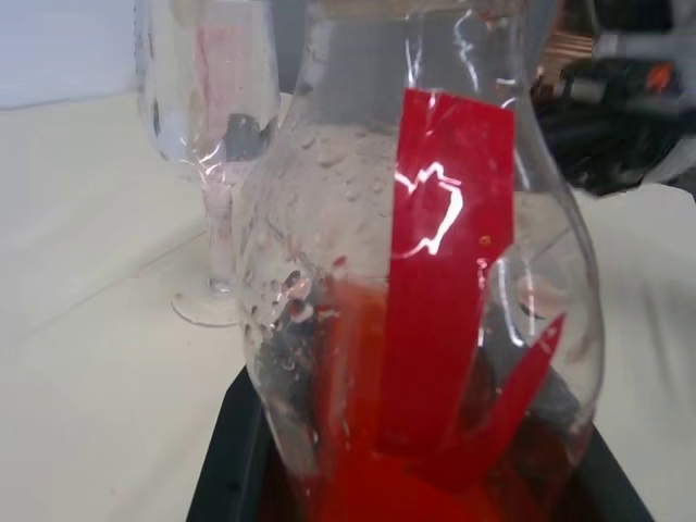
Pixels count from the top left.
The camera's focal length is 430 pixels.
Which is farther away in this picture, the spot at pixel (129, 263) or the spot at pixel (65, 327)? The spot at pixel (129, 263)
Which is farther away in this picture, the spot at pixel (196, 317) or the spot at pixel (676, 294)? The spot at pixel (676, 294)
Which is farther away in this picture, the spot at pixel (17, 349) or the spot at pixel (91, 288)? The spot at pixel (91, 288)
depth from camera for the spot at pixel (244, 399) 6.6 cm
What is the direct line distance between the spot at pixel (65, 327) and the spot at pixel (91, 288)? 3.8 cm
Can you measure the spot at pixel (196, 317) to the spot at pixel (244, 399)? 21.9 cm
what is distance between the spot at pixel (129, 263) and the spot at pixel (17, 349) 9.1 cm
